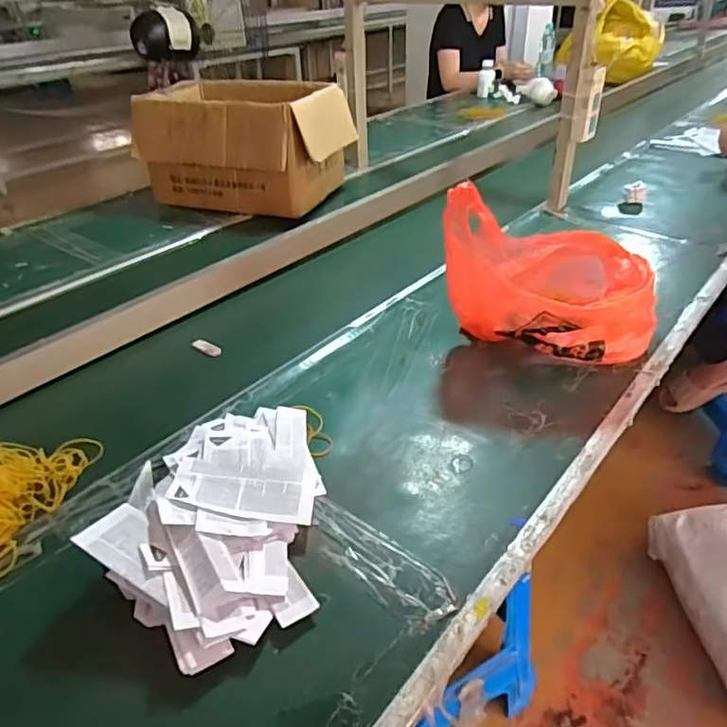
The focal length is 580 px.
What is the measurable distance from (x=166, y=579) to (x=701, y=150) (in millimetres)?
1650

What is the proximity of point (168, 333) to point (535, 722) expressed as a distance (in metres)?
0.960

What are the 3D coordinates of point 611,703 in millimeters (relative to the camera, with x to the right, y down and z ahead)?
(471, 645, 1098)

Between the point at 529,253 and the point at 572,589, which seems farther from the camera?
the point at 572,589

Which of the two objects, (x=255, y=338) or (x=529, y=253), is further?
(x=255, y=338)

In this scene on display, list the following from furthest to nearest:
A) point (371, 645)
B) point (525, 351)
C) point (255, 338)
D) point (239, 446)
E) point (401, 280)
point (401, 280) > point (255, 338) > point (525, 351) > point (239, 446) > point (371, 645)

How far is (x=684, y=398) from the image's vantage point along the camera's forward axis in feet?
5.124

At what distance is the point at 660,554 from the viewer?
128.6 cm

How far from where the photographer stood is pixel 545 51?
2.400m

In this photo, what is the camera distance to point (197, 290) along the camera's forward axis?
90.6cm

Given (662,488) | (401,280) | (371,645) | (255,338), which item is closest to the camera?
(371,645)

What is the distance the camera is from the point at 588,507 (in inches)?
56.56

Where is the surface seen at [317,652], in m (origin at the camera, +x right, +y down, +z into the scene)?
(-0.038, 0.239, 0.478)

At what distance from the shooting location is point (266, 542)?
0.551 metres

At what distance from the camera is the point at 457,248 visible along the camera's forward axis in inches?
29.85

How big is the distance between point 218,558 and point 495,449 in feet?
1.069

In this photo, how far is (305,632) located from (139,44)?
5.959 feet

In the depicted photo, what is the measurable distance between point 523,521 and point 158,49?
1.776 meters

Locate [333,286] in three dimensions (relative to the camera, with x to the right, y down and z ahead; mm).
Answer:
(-57, -147, 1103)

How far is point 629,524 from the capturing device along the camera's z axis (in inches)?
58.32

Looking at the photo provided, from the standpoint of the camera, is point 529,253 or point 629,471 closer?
point 529,253

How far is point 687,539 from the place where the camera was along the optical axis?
120.3 cm

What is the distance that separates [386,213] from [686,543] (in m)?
0.924
